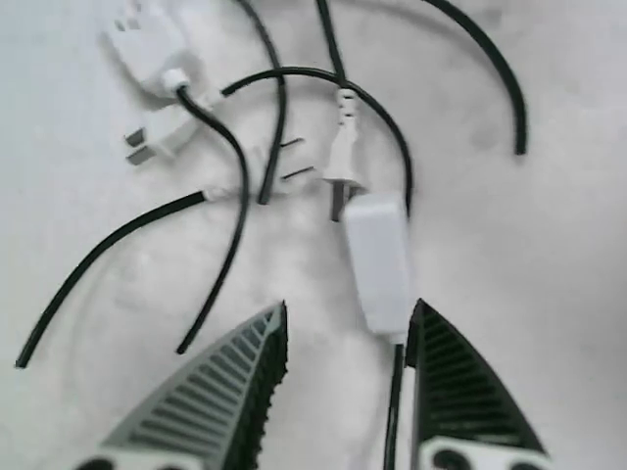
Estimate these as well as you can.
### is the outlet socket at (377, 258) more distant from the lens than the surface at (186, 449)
yes

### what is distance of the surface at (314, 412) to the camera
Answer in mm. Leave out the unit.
184

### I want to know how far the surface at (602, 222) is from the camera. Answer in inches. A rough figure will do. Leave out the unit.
6

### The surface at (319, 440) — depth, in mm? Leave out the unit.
185

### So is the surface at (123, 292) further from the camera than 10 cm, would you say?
yes

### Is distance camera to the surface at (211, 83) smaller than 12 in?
yes

